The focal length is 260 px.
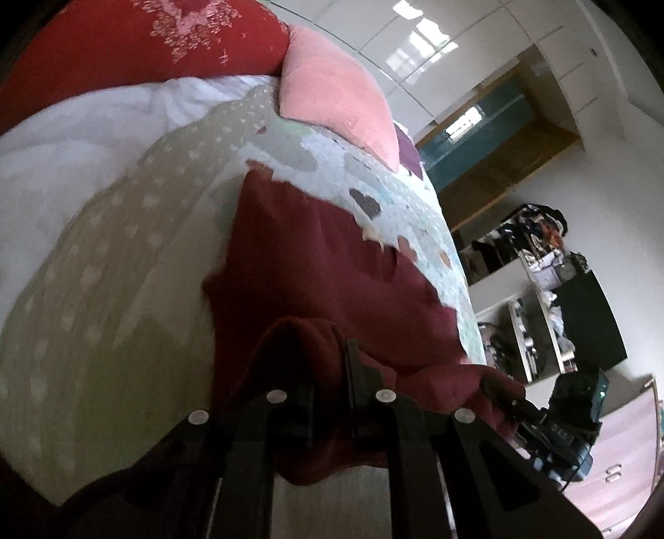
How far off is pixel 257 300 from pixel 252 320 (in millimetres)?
15

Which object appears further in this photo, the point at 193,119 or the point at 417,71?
the point at 417,71

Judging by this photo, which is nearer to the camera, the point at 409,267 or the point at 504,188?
the point at 409,267

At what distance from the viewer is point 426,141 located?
7.842ft

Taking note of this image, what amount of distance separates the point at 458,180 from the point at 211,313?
11.382 ft

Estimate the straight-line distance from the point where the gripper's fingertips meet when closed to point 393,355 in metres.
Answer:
0.150

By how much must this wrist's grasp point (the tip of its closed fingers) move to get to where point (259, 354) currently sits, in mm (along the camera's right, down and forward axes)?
(-33, 0, -19)

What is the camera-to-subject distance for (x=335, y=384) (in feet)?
0.308

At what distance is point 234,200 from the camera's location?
25.9 cm

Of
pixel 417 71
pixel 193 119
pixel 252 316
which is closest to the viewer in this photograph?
pixel 252 316

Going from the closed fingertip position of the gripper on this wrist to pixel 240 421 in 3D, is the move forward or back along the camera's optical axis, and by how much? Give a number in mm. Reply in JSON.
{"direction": "back", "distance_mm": 67}

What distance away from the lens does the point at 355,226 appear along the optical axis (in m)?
0.367

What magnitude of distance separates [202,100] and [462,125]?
10.389ft

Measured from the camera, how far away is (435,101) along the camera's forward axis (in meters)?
1.609

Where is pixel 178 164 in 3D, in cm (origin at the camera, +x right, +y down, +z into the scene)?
(-16.9, -12.7, 22.4)

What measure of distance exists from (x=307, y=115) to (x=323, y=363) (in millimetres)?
515

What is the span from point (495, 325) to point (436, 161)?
222.9 cm

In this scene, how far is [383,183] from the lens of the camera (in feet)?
1.904

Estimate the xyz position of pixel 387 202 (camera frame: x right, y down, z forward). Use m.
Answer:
(0.122, -0.167, 0.527)

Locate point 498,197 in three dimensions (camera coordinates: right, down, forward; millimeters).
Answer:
(1663, -823, 2055)

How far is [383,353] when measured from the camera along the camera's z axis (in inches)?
9.92

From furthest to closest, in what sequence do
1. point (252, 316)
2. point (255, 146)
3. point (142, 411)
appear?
point (255, 146), point (252, 316), point (142, 411)

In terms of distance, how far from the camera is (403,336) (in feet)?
0.931

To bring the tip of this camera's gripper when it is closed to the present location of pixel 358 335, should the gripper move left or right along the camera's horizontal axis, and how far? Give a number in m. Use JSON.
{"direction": "right", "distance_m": 0.026}

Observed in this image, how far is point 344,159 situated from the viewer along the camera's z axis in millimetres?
499

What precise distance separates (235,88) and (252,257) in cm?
42.9

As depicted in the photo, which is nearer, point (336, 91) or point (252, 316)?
point (252, 316)
